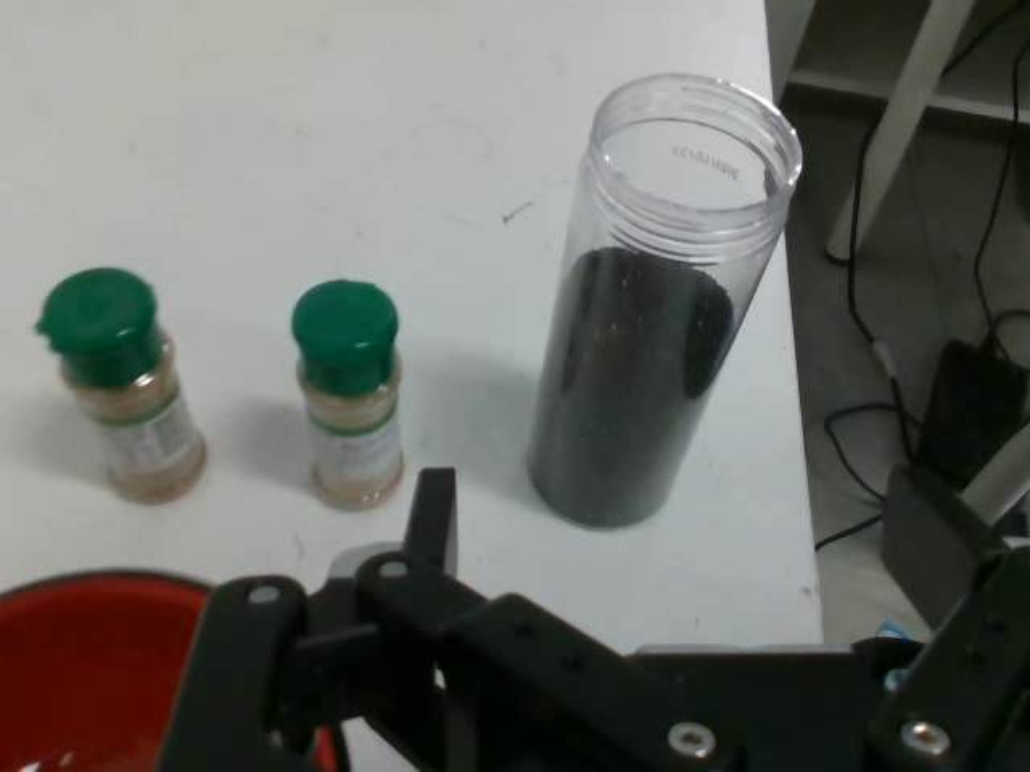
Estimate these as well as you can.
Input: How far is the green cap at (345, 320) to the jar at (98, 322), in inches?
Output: ~3.1 in
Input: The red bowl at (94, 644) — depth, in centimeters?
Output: ~31.5 cm
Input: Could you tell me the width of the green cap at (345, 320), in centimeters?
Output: ~3.3 cm
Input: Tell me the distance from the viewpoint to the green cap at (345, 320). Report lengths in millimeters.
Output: ~326 mm
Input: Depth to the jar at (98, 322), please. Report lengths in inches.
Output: ~12.5 in
